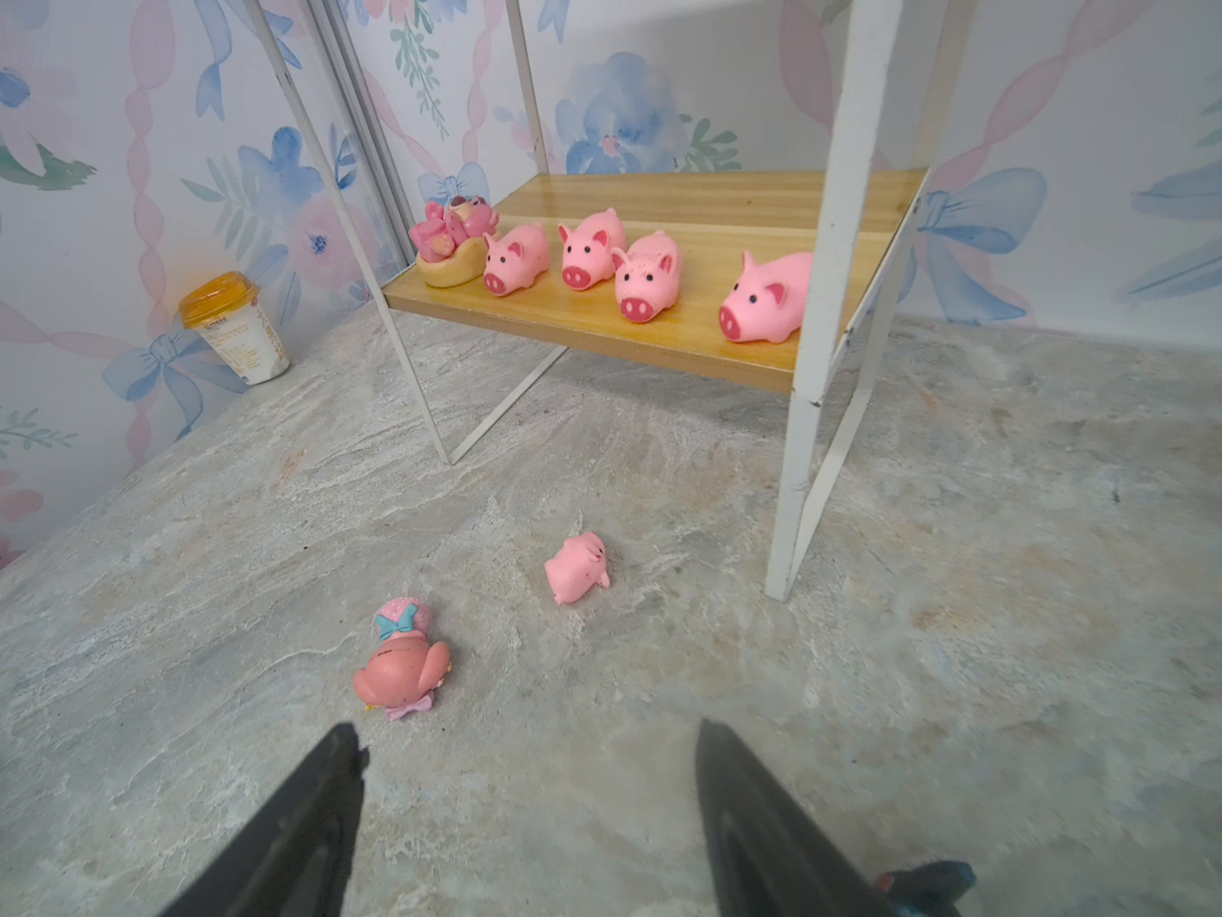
Width of the fallen pig @ (577, 568) please. [centimetres]
4.0 cm
Say the depth of the fallen pig @ (577, 568). [centimetres]
33.0 cm
